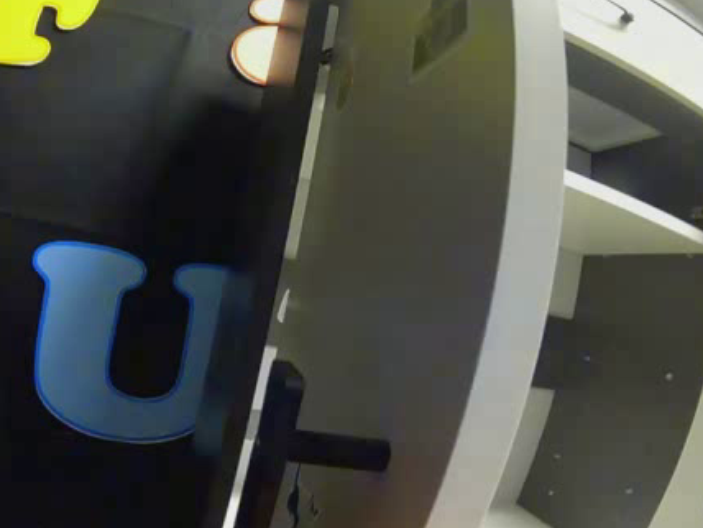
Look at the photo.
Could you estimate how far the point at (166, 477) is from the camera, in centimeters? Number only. 63.2
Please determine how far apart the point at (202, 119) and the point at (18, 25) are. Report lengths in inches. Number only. 12.6
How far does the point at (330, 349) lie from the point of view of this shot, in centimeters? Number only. 21.2
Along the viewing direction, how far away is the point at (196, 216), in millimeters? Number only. 683
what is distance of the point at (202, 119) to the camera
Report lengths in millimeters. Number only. 695
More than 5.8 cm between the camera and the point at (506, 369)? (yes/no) Yes
